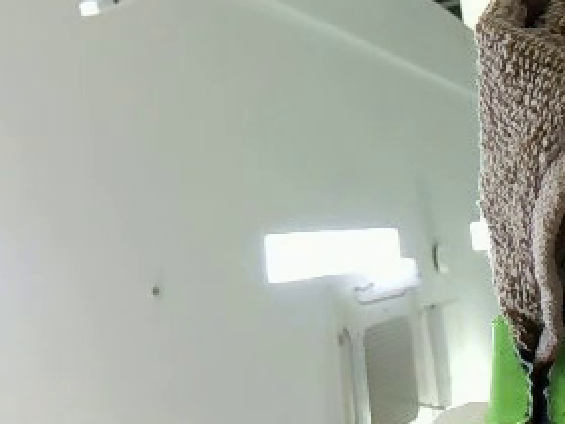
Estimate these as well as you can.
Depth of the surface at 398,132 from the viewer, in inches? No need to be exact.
147 inches
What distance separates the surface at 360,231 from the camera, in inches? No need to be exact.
128 inches
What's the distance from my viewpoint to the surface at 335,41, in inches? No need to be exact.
129 inches
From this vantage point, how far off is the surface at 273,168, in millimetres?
2742 millimetres
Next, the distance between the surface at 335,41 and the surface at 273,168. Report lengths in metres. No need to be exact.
0.85 metres
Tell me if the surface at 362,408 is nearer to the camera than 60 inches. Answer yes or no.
No
